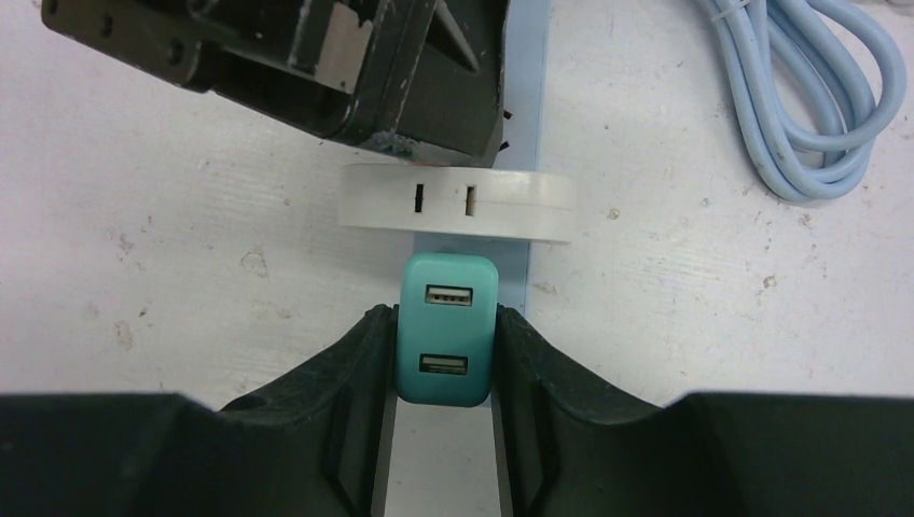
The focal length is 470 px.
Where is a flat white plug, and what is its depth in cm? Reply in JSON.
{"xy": [453, 198], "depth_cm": 12.4}
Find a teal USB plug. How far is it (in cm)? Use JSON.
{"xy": [447, 324], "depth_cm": 12.5}
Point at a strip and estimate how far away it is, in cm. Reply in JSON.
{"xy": [526, 97], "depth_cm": 17.9}
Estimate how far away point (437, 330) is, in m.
0.125
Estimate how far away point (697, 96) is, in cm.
21.3
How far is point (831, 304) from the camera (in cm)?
21.1
